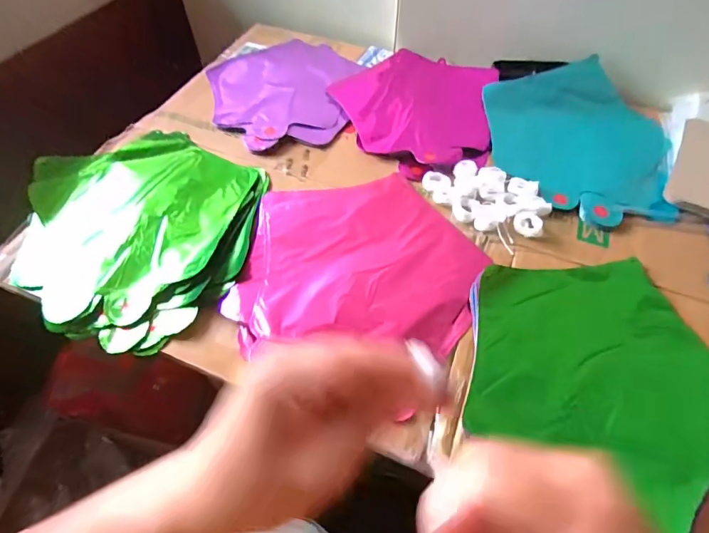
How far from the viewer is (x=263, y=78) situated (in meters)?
0.65

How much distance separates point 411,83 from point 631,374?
47.5 cm

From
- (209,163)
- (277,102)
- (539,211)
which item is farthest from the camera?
(277,102)

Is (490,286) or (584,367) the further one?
(490,286)

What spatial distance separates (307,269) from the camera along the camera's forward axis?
16.92 inches

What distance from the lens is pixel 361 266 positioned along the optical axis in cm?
43.1

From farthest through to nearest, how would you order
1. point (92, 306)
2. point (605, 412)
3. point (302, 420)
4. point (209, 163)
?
point (209, 163), point (92, 306), point (605, 412), point (302, 420)

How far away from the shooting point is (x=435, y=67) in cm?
65.5

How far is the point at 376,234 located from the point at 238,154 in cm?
21.7

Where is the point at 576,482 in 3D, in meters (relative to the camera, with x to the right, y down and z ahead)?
(0.075, 0.073, 0.143)

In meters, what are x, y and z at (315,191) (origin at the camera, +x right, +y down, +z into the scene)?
(-0.046, -0.089, 0.501)

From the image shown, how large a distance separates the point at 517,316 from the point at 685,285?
18.5 cm

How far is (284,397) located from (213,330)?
0.25m

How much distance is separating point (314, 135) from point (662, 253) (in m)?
0.43

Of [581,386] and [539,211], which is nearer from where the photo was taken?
[581,386]

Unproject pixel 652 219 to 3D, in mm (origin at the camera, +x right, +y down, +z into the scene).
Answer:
(342, -54, 484)

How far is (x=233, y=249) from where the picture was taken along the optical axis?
440 millimetres

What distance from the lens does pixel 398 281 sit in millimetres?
420

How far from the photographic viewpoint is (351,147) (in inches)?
21.70

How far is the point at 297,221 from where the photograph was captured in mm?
465

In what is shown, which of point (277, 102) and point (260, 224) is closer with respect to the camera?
point (260, 224)

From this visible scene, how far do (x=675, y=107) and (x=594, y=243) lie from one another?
31.6 centimetres

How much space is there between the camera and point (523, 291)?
40.9cm
